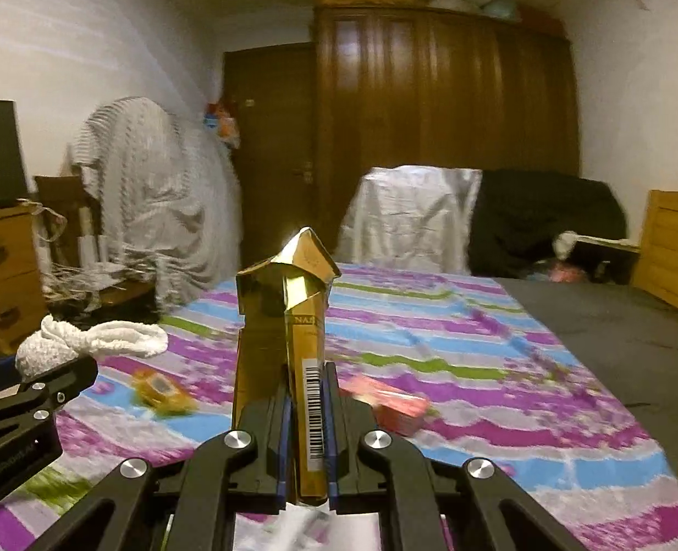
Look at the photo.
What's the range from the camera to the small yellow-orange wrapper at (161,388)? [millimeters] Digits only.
401
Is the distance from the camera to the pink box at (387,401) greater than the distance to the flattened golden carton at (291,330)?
Yep.
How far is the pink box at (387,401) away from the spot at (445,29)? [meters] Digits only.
2.433
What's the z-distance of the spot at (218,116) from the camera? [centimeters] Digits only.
241.9
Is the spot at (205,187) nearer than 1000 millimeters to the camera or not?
Nope.
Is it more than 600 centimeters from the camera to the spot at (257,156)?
Nope.
